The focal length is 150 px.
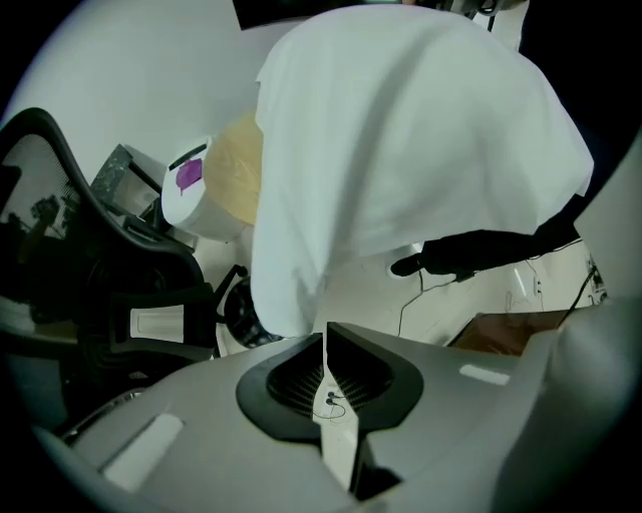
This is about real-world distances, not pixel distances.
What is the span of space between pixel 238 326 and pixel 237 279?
351mm

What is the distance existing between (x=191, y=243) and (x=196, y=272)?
88.3 cm

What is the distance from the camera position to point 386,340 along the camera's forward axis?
0.07 m

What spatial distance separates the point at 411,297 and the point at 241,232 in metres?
1.18

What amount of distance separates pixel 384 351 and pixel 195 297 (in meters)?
0.50

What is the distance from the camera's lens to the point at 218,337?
736mm

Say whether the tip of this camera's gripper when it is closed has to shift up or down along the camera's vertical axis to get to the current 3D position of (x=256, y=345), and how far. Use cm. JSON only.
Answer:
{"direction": "down", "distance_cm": 35.0}

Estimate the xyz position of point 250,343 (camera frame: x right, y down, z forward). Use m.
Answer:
(-0.316, 0.399, 0.556)

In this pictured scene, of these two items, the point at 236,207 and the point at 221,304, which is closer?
the point at 236,207

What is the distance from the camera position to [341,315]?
75.4 cm

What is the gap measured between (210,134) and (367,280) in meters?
1.41

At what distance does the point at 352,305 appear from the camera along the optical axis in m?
0.77

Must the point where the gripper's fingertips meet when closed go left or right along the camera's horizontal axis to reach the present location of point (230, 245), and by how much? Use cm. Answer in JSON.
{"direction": "left", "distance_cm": 66.6}

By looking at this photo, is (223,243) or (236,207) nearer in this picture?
(236,207)

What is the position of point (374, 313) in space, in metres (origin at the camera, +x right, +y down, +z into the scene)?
(0.273, 0.335, 0.757)

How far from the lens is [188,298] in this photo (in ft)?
1.08

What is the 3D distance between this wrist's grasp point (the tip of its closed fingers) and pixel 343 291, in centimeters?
71.9

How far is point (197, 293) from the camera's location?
36.6 centimetres

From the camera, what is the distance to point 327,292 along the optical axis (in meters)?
0.80

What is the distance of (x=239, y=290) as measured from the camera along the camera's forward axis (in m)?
0.63

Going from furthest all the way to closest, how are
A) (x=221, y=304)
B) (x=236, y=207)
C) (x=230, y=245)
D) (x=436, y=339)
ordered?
1. (x=230, y=245)
2. (x=221, y=304)
3. (x=436, y=339)
4. (x=236, y=207)

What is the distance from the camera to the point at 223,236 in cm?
85.2

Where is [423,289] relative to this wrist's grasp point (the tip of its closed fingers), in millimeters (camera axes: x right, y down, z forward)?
(589, 175, 685)

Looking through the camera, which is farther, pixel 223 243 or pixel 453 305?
pixel 223 243

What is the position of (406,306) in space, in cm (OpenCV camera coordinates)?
(46.7, 31.2, 76.3)

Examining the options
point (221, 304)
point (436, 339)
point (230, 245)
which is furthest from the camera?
point (230, 245)

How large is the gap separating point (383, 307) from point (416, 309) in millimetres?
206
